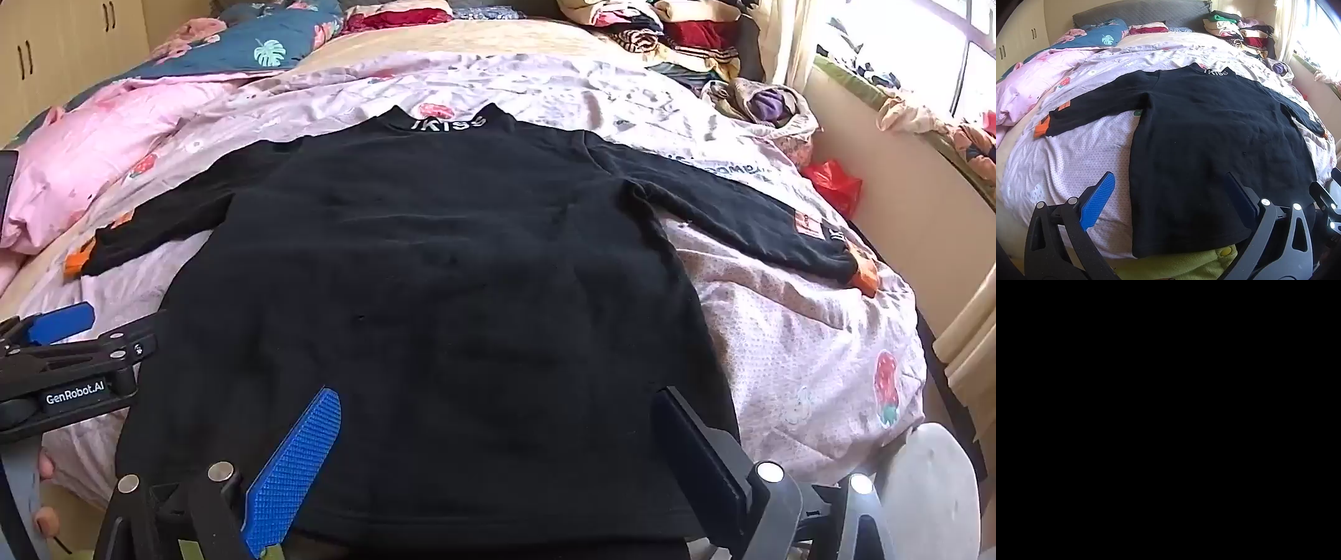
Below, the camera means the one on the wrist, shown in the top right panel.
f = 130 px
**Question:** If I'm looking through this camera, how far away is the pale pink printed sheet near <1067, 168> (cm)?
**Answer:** approx. 18.2 centimetres

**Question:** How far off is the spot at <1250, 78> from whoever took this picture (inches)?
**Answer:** approx. 16.9 inches

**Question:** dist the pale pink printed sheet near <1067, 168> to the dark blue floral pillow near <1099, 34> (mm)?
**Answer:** approx. 1034 millimetres

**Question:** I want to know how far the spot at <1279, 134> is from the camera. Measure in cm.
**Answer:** approx. 23.1 centimetres

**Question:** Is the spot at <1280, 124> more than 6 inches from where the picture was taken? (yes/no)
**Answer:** yes

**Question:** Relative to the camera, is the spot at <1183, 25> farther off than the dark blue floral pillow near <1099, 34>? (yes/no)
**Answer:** yes

